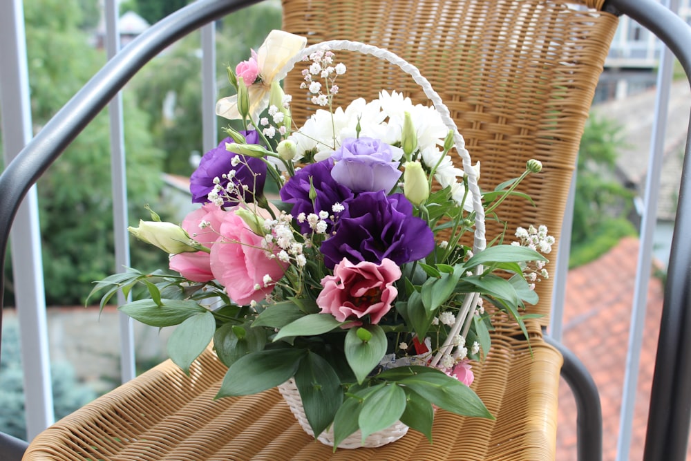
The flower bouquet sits 713 mm from the camera.
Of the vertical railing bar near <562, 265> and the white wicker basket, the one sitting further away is the vertical railing bar.
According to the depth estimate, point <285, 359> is 716 mm from the camera.
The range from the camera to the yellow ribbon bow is 791 mm.
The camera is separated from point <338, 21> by 1049 mm.
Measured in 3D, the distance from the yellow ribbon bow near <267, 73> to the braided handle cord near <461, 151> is 182 mm.
